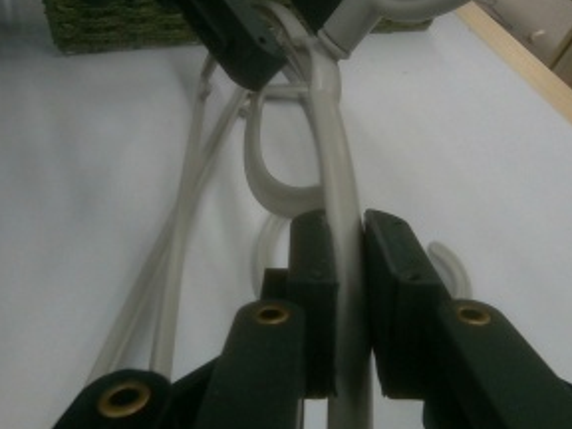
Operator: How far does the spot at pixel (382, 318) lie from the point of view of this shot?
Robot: 7.9 centimeters
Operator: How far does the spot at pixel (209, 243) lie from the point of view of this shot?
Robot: 26.2 centimeters
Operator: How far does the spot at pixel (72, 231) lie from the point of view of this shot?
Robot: 25.2 centimeters
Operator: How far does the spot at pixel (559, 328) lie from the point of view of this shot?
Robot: 26.4 centimeters
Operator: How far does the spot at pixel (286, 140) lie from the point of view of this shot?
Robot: 32.7 centimeters
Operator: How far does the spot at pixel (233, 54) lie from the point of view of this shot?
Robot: 15.2 centimeters
